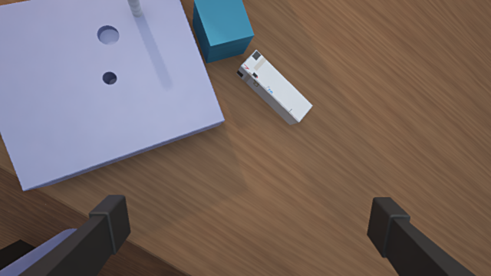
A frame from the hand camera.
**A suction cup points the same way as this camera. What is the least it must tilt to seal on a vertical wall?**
About 75 deg

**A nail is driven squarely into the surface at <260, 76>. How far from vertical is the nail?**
About 1 deg

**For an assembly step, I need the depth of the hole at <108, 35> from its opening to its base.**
About 0.2 inches

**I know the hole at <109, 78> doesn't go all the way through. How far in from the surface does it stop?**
About 0.5 inches

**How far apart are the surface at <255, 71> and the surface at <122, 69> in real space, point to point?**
About 3.4 inches

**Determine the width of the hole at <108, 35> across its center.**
About 0.5 inches

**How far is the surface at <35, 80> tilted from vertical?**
About 90 deg

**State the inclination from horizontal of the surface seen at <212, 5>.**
About 0 deg

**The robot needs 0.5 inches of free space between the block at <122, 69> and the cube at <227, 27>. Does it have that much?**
No

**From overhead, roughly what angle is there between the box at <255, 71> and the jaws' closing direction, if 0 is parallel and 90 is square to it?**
About 41 deg

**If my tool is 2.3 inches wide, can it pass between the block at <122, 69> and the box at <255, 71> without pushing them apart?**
No

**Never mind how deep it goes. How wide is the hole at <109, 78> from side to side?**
About 0.3 inches

